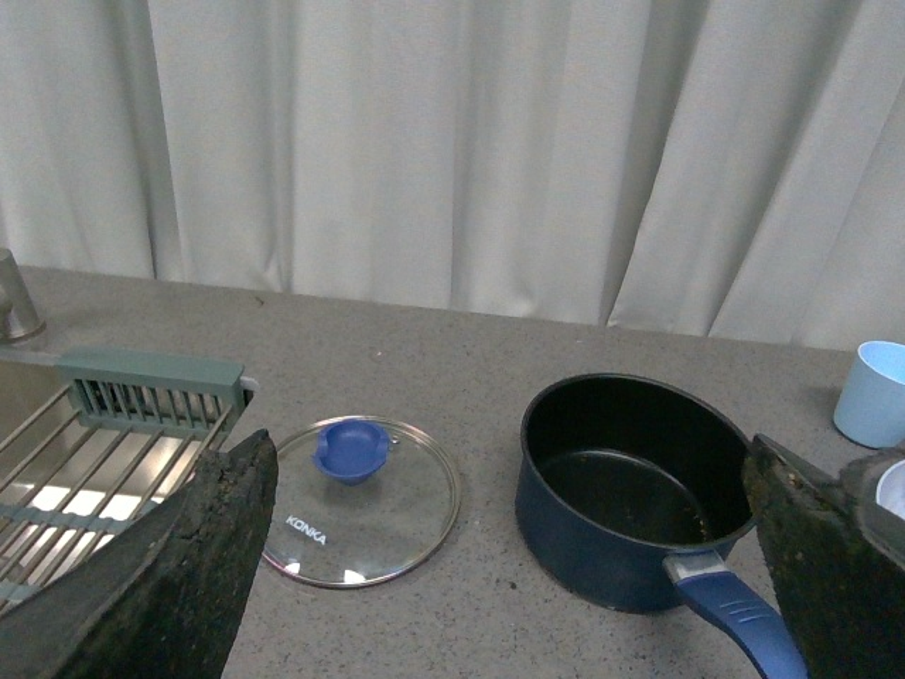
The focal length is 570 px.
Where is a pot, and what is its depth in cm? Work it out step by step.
Position in the image: (632, 509)
Edges: (636, 611), (721, 415)
Span in pixels = √((721 − 636)² + (611 − 415)²) = 214 px
Real span ≈ 15.6 cm
Distance from the camera = focal length × real span / span in pixels = 570 × 15.6 / 214 = 41.6 cm
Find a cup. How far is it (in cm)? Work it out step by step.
Position in the image: (868, 416)
Edges: (868, 341), (868, 446)
Span in pixels = 446 − 341 = 105 px
Real span ≈ 10.3 cm
Distance from the camera = focal length × real span / span in pixels = 570 × 10.3 / 105 = 55.9 cm
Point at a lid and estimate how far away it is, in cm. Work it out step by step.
Position in the image: (344, 495)
Edges: (354, 586), (376, 418)
Span in pixels = √((376 − 354)² + (586 − 418)²) = 169 px
Real span ≈ 12.3 cm
Distance from the camera = focal length × real span / span in pixels = 570 × 12.3 / 169 = 41.5 cm
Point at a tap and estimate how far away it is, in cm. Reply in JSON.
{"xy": [20, 321], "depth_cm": 61.7}
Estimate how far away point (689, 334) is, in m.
0.71
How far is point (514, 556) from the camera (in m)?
0.42
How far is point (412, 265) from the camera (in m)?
0.69
